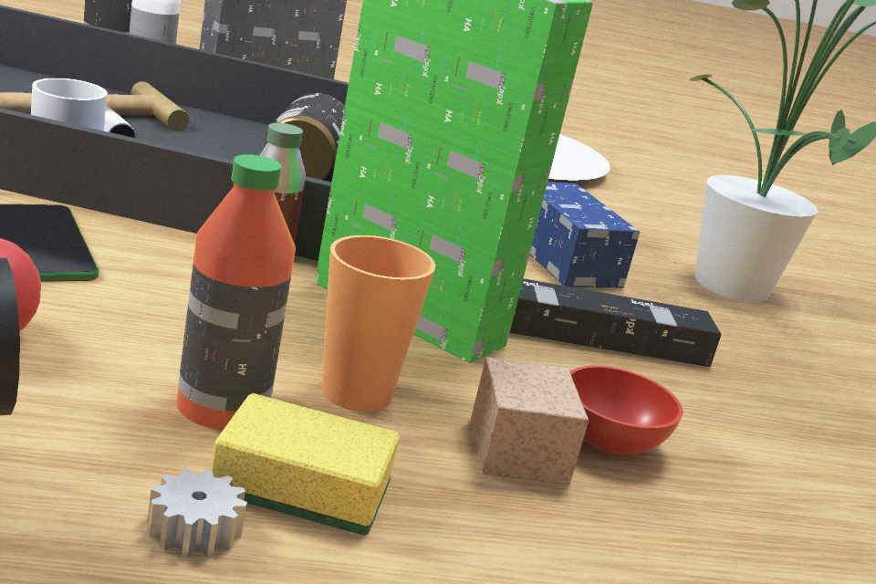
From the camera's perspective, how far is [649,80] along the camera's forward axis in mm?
2205

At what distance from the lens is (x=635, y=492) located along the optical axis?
78.1 cm

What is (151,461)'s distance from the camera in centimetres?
69.8

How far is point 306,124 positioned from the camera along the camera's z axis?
3.826 ft

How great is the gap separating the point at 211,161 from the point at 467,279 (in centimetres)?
28.3

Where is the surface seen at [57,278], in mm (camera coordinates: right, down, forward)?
(-307, -11, 895)

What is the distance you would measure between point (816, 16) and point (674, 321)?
3.069 metres

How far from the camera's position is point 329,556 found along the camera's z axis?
64.8 centimetres

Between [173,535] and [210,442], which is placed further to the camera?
[210,442]

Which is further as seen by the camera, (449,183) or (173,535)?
(449,183)

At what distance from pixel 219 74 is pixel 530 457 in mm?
804

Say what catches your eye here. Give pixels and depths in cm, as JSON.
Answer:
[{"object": "gear", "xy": [196, 513], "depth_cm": 62.3}, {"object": "box", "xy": [527, 422], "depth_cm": 74.7}]

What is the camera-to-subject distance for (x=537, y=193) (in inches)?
35.04

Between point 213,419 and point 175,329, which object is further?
point 175,329

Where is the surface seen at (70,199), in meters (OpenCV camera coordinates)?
(-0.345, -0.087, 1.043)

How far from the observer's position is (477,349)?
0.912m

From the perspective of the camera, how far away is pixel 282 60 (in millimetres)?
1477

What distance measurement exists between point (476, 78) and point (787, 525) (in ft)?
1.307
